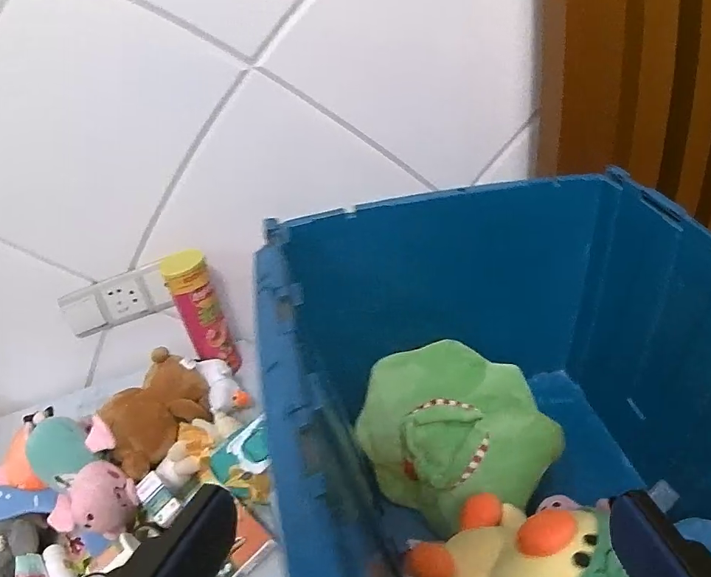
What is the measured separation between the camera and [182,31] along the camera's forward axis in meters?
0.532

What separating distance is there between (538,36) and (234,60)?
0.481 meters

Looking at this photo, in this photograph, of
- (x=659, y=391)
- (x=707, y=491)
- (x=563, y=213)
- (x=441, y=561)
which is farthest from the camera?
(x=563, y=213)

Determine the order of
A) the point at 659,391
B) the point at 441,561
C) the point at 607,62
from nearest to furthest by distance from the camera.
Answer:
the point at 441,561 < the point at 659,391 < the point at 607,62

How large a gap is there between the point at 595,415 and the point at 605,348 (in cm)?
10.0

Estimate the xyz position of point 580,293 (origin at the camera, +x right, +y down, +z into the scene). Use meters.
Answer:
(0.295, 0.000, 0.547)

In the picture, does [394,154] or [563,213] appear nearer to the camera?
[563,213]

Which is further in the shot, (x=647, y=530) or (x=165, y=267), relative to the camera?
(x=165, y=267)

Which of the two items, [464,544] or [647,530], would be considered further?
[464,544]

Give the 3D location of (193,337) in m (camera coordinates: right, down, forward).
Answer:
(-0.247, 0.067, 0.658)

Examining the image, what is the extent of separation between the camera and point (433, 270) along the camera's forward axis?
1.618ft

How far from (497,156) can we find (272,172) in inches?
14.94

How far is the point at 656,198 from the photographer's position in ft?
1.294

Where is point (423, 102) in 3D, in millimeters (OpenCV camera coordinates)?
(98, -297, 672)

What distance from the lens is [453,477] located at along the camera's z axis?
407 mm

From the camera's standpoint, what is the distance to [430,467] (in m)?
0.424

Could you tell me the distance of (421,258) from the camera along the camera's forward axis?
1.589 feet

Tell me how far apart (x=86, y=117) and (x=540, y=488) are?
79.6 centimetres

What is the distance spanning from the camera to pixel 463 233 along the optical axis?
0.478 m

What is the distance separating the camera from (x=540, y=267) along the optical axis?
517mm

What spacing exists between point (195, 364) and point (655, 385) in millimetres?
600

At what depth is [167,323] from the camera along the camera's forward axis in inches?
29.75

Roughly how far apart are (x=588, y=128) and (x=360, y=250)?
1.461 feet
